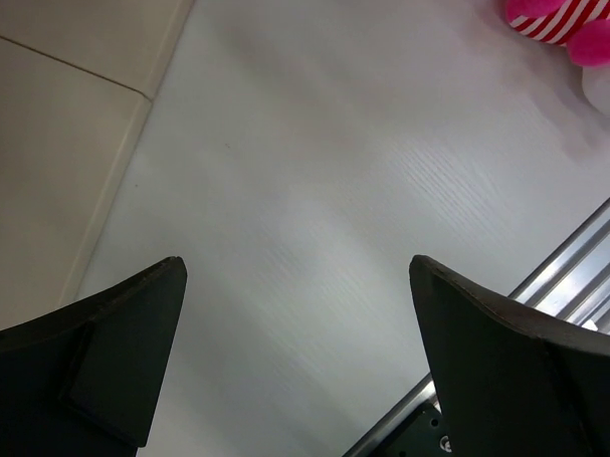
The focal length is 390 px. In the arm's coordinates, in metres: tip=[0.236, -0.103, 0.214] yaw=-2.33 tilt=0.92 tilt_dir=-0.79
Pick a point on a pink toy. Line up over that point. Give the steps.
Pink toy: at (551, 14)
Going straight down, the gripper lands at: (290, 248)
Error right in the image: about 0.208 m
Error up in the image: about 0.188 m
Image right, in the arm's axes = (cos(yaw), sin(yaw)) = (cos(-2.33), sin(-2.33)) = (-0.688, -0.725)
Image up, in the arm's axes = (-sin(yaw), cos(yaw)) = (0.725, -0.688)
Move = error right * image right + error up * image up = 0.208 * (-0.688, -0.725) + 0.188 * (0.725, -0.688) = (-0.007, -0.280) m
Goal = tip + move = (0.236, -0.103) + (-0.007, -0.280) = (0.229, -0.383) m
Length of the move = sqrt((-0.007)^2 + (-0.280)^2) = 0.280 m
Lined up before moving (within 0.02 m)? 0.280 >= 0.02, so no
